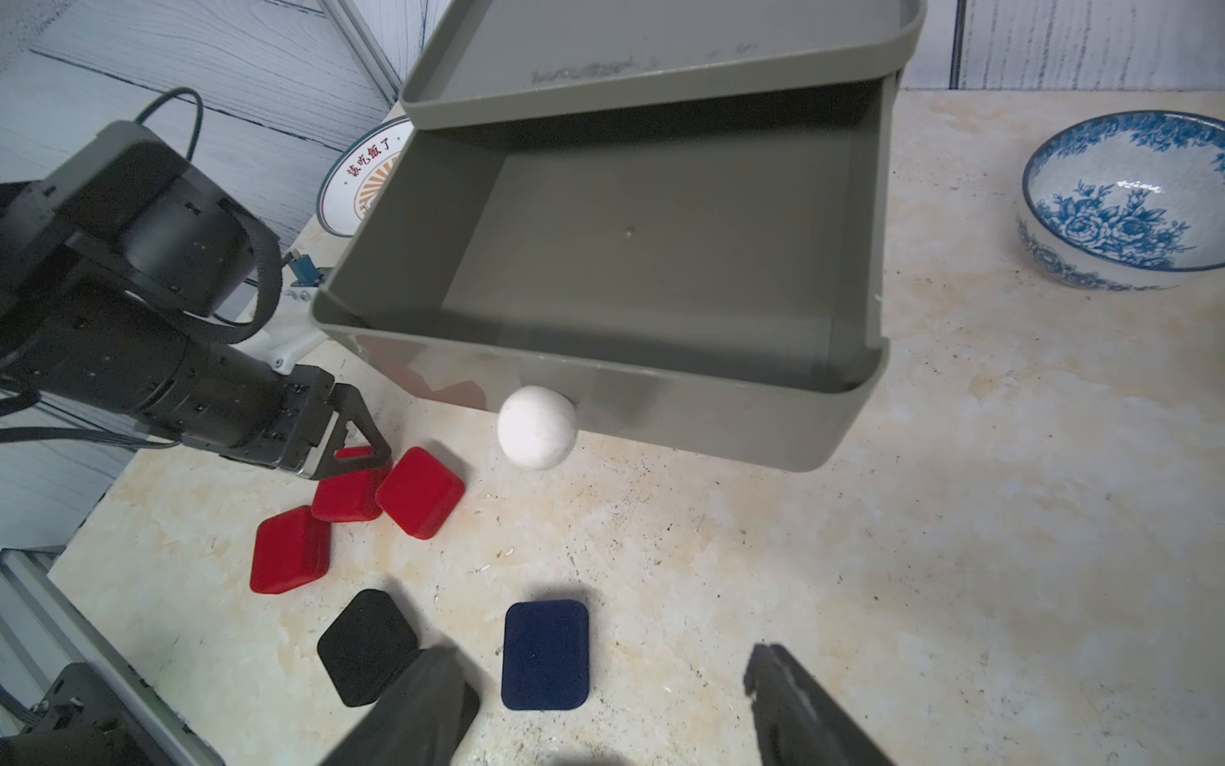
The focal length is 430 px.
is the navy box over 0.096 meters wide
Return JSON. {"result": false}
Guess how far the navy box is from the lens. Answer in metres. Roughly is fine. Return JSON. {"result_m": 0.26}
